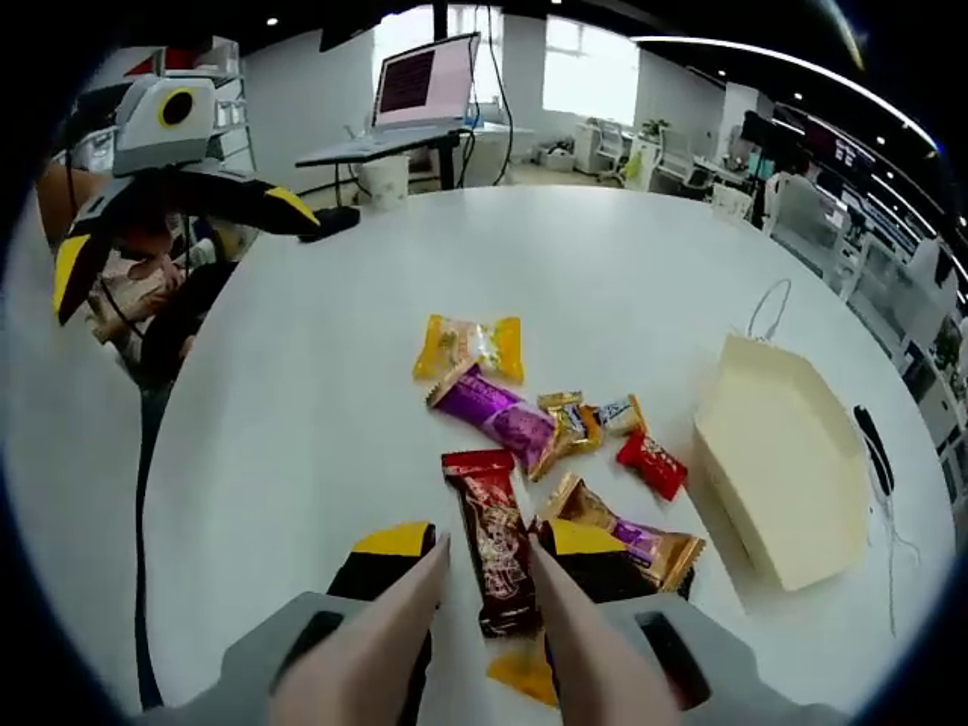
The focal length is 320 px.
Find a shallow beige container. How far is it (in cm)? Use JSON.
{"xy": [750, 439], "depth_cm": 17.0}
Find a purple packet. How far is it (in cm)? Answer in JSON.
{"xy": [492, 409], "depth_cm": 17.5}
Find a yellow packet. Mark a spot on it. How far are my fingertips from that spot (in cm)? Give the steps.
Where the fingertips would meet: pixel (516, 505), depth ≈ 12.8 cm
Yellow packet: pixel (456, 341), depth ≈ 21.2 cm
Ahead = object depth − fingertip depth = 21.2 − 12.8 = 8.4 cm
Right of the fingertips ≈ -3.4 cm
Down from the fingertips ≈ -7.8 cm
Total distance = √(ahead² + right² + down²) = √(8.4² + (-3.4)² + (-7.8)²) = 12.0 cm
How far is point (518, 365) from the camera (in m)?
0.212
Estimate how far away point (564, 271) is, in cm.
31.1
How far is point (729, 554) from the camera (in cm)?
12.5
